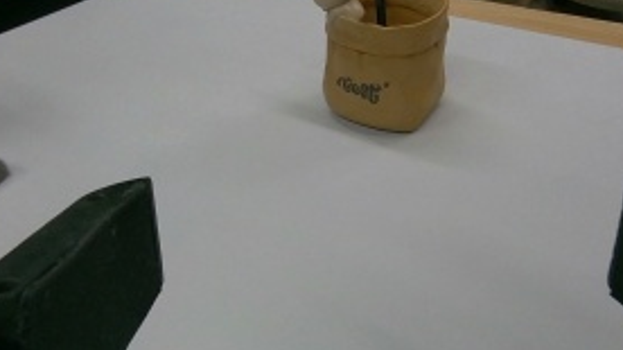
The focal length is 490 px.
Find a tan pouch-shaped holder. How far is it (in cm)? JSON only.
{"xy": [384, 57], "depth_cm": 29.4}
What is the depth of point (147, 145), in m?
0.346
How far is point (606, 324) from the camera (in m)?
0.210
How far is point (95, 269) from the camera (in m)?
0.070
